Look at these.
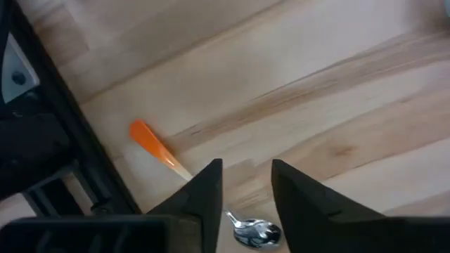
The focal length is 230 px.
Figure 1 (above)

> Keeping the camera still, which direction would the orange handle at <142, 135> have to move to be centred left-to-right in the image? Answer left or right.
Right.
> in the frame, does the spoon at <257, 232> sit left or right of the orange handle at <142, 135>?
Right.
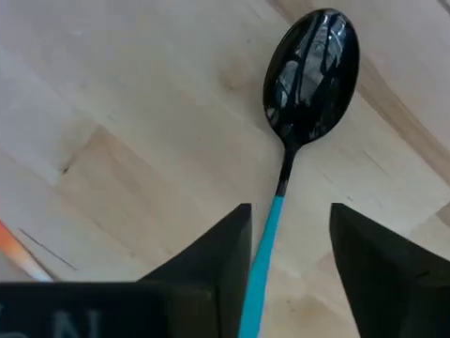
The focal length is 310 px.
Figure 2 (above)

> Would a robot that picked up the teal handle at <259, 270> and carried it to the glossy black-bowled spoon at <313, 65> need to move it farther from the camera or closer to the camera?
Closer.
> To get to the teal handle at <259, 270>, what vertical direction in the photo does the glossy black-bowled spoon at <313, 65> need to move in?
Down.
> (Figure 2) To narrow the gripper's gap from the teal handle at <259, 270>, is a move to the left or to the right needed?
Left.
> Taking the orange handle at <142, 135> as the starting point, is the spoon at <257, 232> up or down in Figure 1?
Down.
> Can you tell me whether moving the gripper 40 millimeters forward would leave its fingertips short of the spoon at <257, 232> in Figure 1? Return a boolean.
True
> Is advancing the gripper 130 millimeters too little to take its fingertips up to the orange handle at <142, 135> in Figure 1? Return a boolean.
False
